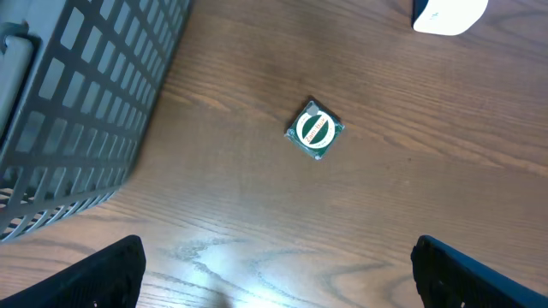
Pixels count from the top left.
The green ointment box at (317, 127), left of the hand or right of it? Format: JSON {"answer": "right"}
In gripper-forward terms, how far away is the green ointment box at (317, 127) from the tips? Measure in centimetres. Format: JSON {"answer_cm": 31.0}
